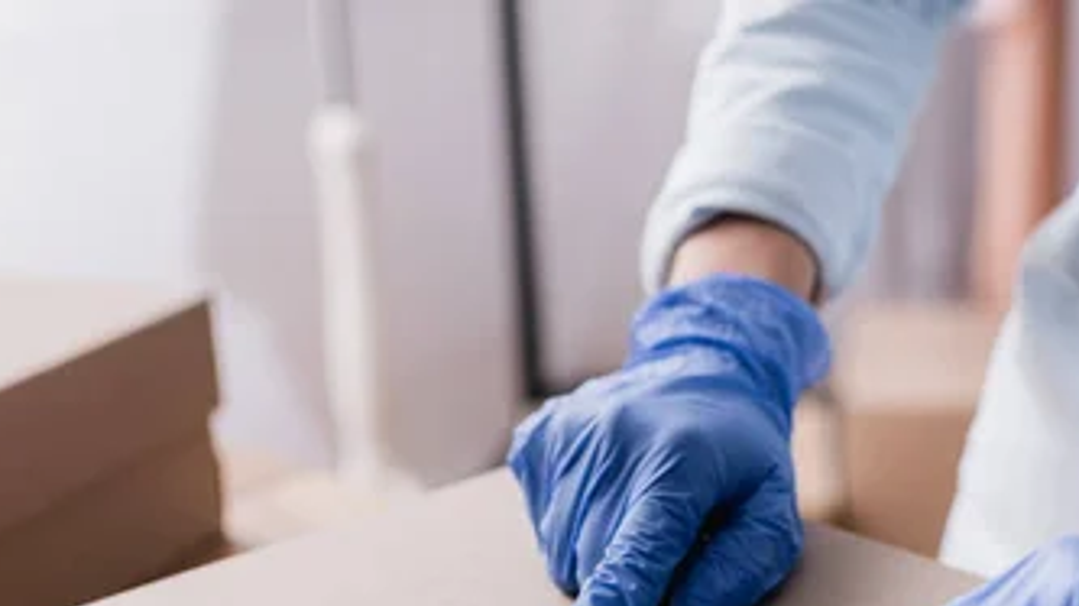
Operator: Find the distance between the cardboard box in background near (908, 413) and the camera.
Robot: 148.7 cm.
Operator: Quick one: depth of point (354, 257)?
Robot: 196.6 cm.
Operator: Which one is deeper in the image, point (763, 30) or point (662, 523)?
Robot: Point (763, 30).
Operator: Could you check if point (814, 575) is closer to the camera than 200 cm?
Robot: Yes.
Operator: From the camera's point of view, is the second blue latex glove near (672, 471) more than 60 cm away?
Robot: Yes.
